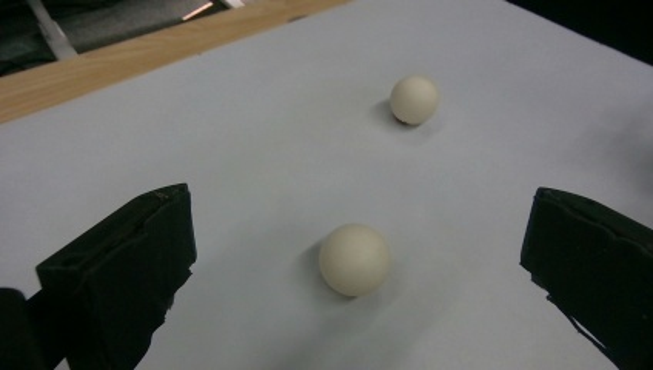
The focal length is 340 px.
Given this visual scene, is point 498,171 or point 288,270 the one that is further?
point 498,171

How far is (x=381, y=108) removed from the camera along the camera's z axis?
302 millimetres

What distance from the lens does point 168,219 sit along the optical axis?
0.247 feet

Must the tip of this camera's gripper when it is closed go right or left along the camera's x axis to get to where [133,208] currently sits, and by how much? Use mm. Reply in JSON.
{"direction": "left", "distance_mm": 52}

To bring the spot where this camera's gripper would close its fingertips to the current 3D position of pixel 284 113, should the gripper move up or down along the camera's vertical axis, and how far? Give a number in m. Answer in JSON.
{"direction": "up", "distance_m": 0.069}

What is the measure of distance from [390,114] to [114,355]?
27.4 cm

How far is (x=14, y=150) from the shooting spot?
23.8 cm

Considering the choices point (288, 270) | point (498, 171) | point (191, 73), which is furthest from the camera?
point (191, 73)

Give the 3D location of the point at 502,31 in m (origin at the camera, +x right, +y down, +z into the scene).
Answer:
(0.220, -0.192, 0.414)

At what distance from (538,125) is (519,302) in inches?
7.19

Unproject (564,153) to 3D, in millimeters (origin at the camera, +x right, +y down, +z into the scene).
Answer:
(207, -28, 289)

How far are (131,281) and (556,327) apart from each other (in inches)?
8.98

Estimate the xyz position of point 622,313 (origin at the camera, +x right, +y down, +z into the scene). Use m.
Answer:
(0.056, 0.024, 0.063)

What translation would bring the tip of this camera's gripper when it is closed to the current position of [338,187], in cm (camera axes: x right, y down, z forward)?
(-0.1, -0.6, 13.1)

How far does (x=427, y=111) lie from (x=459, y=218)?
91 mm

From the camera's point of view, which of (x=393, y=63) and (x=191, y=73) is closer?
(x=191, y=73)

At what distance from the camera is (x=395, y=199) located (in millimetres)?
242

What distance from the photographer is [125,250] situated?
0.205 ft

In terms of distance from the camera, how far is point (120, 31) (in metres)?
1.45

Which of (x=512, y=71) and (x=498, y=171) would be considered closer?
(x=498, y=171)

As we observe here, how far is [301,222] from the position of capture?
0.22m

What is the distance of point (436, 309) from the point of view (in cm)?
19.7

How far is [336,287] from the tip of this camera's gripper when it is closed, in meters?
0.08

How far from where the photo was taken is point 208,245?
20.8cm

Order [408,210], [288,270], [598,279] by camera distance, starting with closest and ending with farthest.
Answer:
[598,279] < [288,270] < [408,210]

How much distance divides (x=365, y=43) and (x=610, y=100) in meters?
0.26

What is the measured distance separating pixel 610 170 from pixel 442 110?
0.486ft
